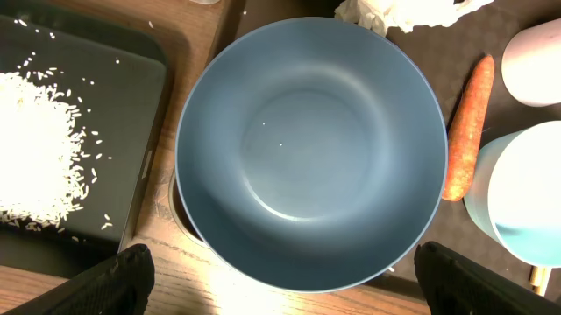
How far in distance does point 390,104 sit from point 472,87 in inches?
3.17

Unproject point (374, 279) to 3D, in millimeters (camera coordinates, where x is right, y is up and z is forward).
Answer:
(86, -113, 264)

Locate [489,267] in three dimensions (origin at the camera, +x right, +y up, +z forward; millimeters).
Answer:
(203, -107, 276)

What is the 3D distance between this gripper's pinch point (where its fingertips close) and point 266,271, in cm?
13.2

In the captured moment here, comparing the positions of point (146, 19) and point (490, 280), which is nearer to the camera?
point (490, 280)

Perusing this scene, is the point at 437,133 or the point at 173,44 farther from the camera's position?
the point at 173,44

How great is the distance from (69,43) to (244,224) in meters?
0.209

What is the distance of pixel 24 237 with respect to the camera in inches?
9.12

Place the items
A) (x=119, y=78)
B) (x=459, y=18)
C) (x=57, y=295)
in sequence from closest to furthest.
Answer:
(x=57, y=295)
(x=119, y=78)
(x=459, y=18)

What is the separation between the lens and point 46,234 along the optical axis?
0.236m

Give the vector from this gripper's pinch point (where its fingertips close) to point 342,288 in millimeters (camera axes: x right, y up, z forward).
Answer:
(45, -62, 114)

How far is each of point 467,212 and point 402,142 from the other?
0.105m

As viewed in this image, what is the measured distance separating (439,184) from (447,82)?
10.5 centimetres

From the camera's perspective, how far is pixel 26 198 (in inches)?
9.24

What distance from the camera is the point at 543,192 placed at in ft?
0.909

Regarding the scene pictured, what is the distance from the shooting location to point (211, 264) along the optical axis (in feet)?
0.831

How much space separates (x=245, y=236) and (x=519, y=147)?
0.265 meters

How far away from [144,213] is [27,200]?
0.308 ft

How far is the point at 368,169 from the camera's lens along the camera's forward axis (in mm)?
256

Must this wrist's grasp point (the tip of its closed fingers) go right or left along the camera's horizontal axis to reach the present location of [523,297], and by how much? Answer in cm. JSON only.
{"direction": "right", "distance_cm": 5.1}

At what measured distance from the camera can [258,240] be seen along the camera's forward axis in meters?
0.241

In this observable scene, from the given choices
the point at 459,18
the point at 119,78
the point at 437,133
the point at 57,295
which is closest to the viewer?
the point at 57,295

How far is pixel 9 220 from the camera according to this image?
234 mm

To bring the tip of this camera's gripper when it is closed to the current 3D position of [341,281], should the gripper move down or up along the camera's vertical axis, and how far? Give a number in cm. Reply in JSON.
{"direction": "down", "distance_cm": 5.9}

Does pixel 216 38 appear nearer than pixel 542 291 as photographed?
Yes

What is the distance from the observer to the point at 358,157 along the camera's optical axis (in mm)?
257

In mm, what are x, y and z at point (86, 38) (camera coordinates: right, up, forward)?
(-162, 99, 232)
